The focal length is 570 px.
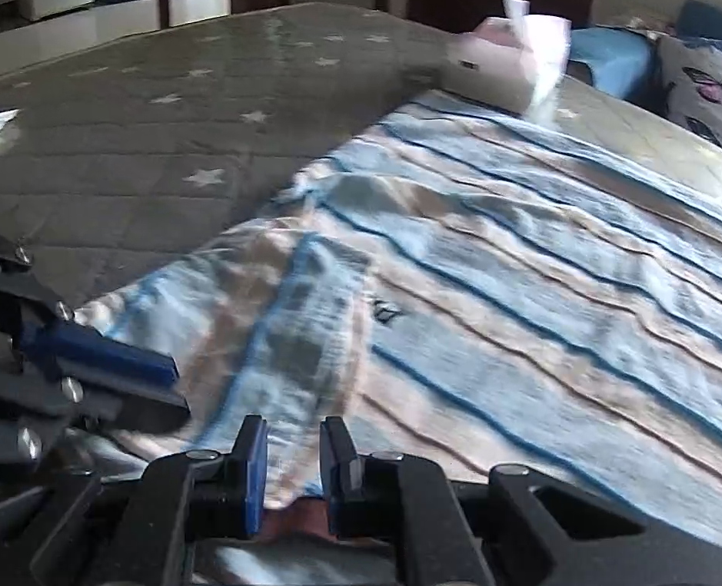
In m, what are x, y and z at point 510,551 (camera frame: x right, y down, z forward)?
(0.022, 0.036, 0.073)

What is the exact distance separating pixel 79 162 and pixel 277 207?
0.529 feet

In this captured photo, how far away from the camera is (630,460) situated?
20.2 centimetres

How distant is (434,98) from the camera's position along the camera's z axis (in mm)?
446

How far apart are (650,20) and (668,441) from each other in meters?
1.811

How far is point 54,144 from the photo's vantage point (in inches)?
14.49

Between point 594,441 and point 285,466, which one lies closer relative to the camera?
point 285,466

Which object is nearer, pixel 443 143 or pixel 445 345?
pixel 445 345

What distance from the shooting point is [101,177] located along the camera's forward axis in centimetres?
33.2

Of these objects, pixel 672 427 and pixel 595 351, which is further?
pixel 595 351

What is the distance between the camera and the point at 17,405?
0.131 meters

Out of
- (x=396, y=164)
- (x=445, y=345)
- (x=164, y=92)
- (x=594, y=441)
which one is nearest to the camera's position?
(x=594, y=441)

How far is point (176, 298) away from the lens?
23.6cm

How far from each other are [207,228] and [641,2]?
1.951 metres

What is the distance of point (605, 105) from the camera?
519 millimetres

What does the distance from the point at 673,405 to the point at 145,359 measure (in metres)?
0.221

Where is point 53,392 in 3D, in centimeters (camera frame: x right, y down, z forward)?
(-8.8, 2.9, 14.7)

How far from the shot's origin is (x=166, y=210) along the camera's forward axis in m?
0.308

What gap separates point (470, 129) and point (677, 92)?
3.965 feet

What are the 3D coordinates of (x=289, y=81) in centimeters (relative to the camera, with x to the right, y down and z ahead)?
(-6.0, -18.8, 48.1)

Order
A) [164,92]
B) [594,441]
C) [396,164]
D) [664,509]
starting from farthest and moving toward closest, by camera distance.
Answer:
[164,92], [396,164], [594,441], [664,509]

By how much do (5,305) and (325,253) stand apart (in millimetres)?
141

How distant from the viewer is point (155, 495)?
79 mm
